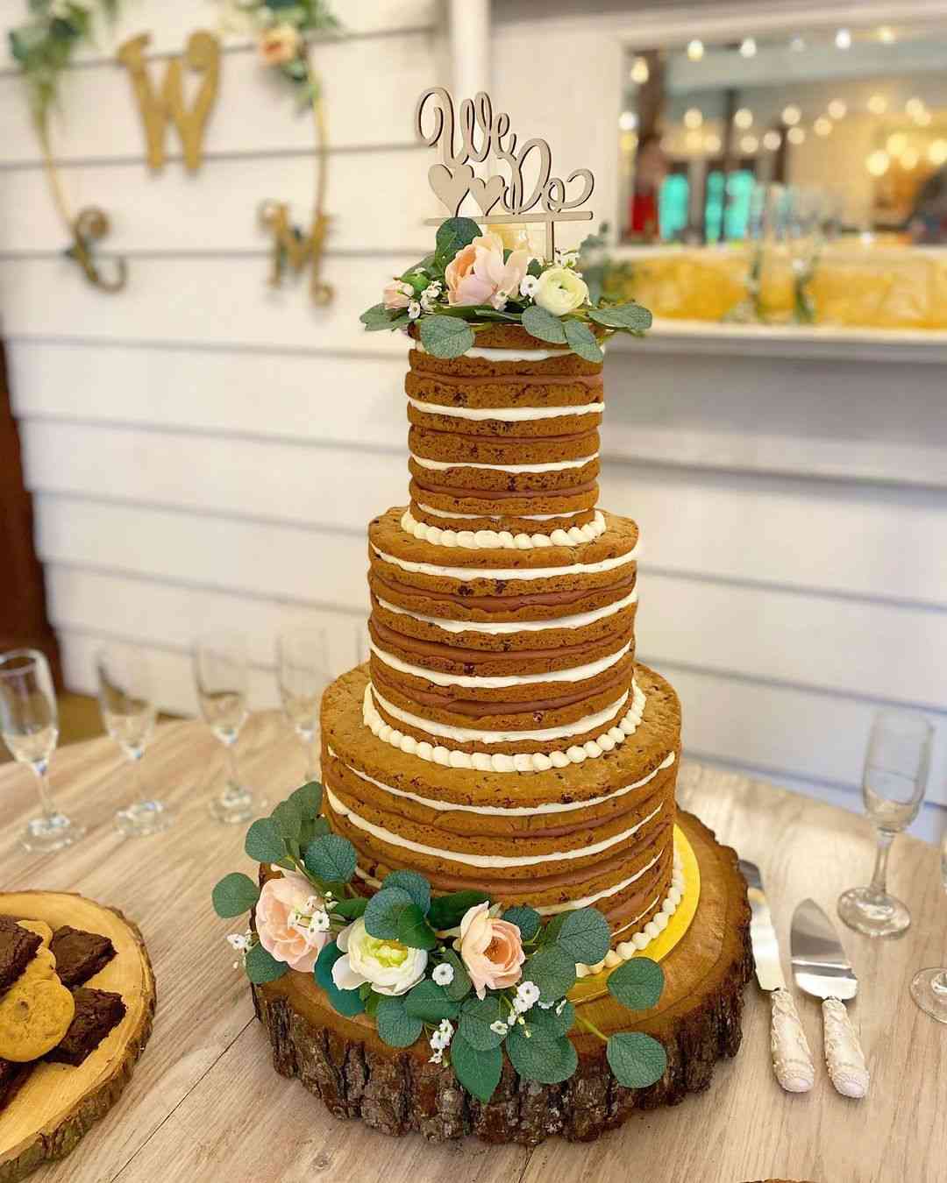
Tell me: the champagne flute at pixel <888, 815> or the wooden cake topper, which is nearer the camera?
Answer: Looking at the champagne flute at pixel <888, 815> and the wooden cake topper, the camera sits closer to the wooden cake topper.
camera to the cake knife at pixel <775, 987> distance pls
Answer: Seen from the camera, the cake knife at pixel <775, 987> lies at a depth of 109.4 centimeters.
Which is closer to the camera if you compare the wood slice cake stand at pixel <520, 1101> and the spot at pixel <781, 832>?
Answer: Depth-wise, of the wood slice cake stand at pixel <520, 1101> and the spot at pixel <781, 832>, the nearer is the wood slice cake stand at pixel <520, 1101>.
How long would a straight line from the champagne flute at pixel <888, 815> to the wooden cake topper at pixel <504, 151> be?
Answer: Straight-line distance, the champagne flute at pixel <888, 815> to the wooden cake topper at pixel <504, 151>: 64.7 centimeters.
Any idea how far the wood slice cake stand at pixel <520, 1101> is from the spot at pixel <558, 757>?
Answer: The Euclidean distance from the wood slice cake stand at pixel <520, 1101> to the spot at pixel <558, 757> measures 24.8 centimeters.
